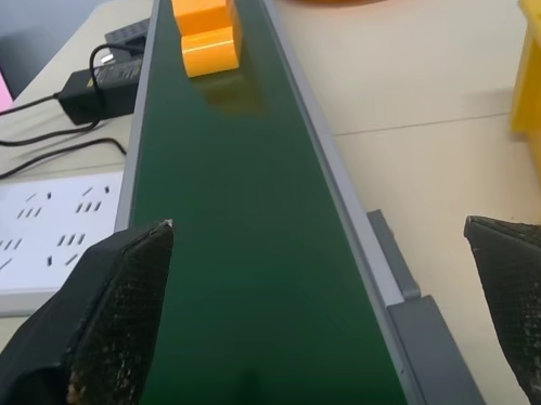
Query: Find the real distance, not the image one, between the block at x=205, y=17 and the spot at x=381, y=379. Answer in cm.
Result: About 22.1 cm.
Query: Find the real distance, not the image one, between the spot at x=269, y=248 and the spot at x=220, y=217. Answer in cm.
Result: About 2.7 cm.
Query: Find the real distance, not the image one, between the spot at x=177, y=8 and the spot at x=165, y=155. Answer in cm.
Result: About 10.1 cm.
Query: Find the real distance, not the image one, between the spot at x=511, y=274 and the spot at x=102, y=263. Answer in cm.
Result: About 7.5 cm.
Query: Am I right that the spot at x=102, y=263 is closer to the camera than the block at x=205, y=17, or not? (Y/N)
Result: Y.
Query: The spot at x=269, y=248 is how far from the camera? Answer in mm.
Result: About 153 mm.
